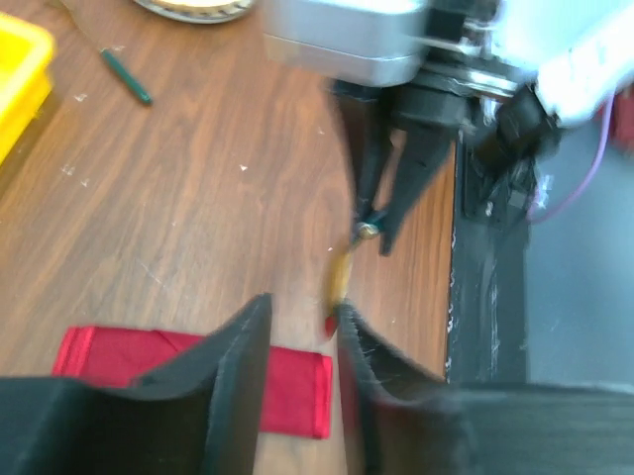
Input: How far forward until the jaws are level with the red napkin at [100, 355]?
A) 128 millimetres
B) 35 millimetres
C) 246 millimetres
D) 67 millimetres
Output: D
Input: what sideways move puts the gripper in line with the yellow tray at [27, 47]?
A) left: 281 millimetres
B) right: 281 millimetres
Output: A
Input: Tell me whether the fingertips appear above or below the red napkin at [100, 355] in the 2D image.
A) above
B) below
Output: A
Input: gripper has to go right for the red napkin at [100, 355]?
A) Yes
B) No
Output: B
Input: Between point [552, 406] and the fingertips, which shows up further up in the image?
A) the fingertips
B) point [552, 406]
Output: A
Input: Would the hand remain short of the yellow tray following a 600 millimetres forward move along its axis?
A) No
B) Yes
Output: A
